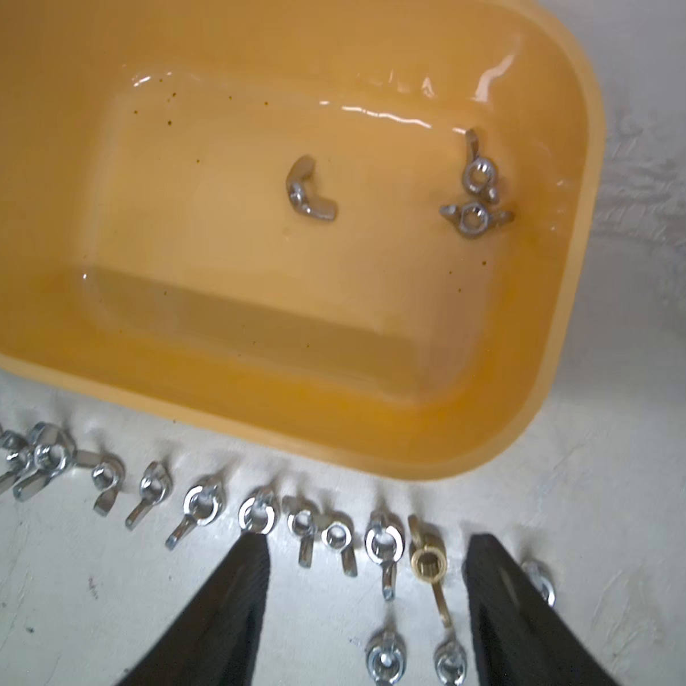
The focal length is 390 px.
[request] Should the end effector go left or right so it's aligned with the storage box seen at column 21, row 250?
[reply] I'd say left.
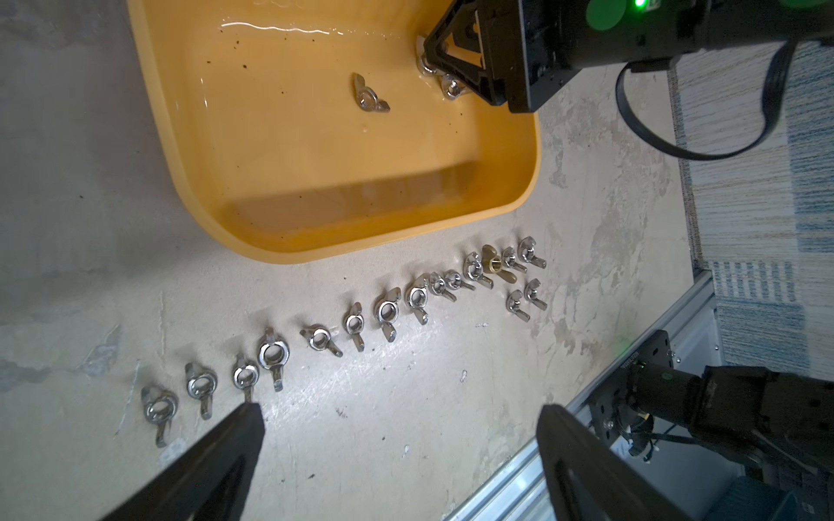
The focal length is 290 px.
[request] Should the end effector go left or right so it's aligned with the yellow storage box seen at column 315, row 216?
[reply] I'd say left.
